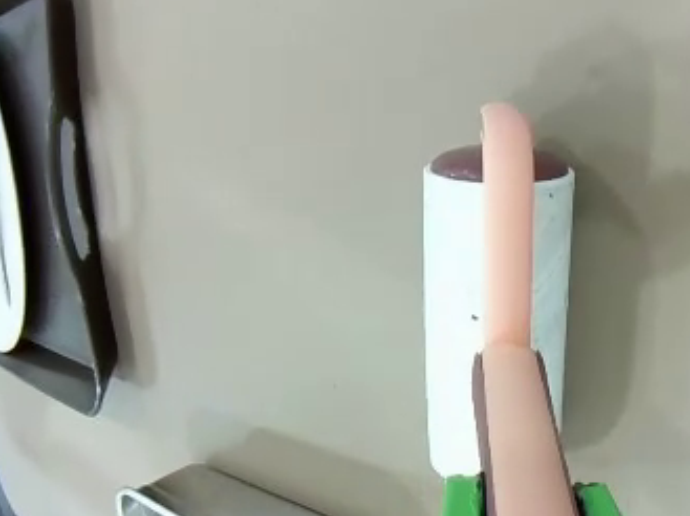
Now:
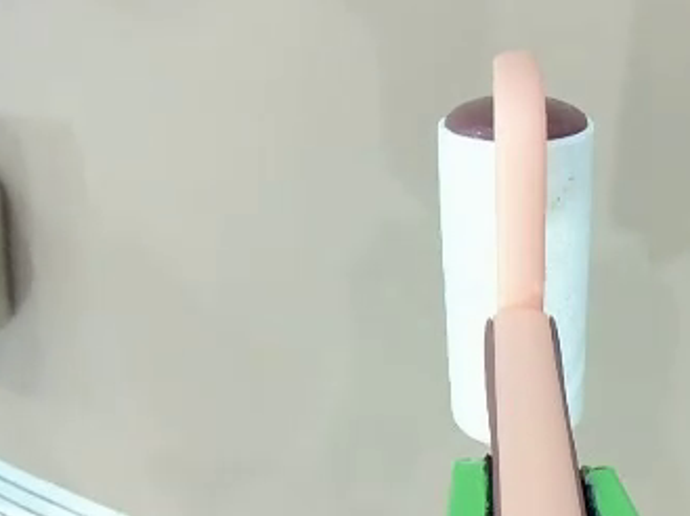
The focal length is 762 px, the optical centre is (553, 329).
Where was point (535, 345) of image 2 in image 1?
moved
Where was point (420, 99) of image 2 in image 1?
out of view
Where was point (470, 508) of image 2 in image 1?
moved
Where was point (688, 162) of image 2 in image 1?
out of view
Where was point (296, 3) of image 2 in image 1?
out of view
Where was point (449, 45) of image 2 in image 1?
out of view
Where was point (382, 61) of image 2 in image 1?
out of view
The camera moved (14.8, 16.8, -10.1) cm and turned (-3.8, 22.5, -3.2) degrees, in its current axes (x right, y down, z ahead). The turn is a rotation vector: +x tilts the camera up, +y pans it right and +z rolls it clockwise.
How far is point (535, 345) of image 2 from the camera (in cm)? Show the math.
Same point in image 1: it moved, so can't triangulate
Depth ≈ 17.5 cm
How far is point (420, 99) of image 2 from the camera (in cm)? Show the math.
Same point in image 1: out of view, so can't triangulate
Depth ≈ 34.3 cm
